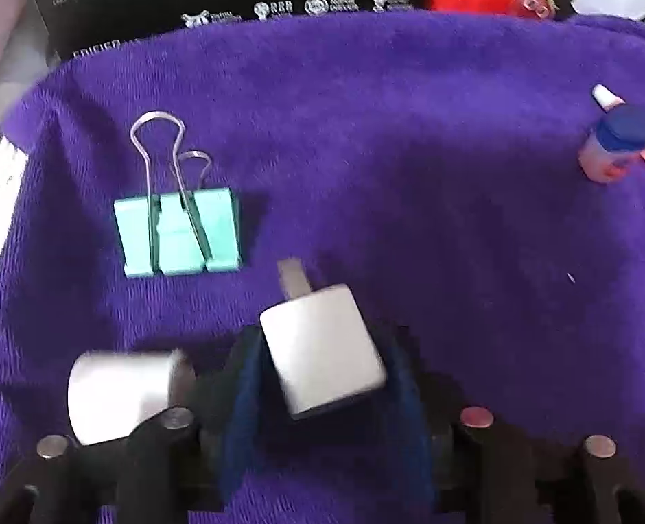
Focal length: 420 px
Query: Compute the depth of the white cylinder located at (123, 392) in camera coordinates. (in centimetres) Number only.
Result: 9.7
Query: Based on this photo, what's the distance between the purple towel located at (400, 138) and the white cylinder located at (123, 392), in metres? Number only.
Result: 0.138
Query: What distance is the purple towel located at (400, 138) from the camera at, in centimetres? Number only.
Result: 16.6
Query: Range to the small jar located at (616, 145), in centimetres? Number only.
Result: 13.6
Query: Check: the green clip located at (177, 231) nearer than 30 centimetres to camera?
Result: yes
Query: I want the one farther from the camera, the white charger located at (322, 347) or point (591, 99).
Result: point (591, 99)
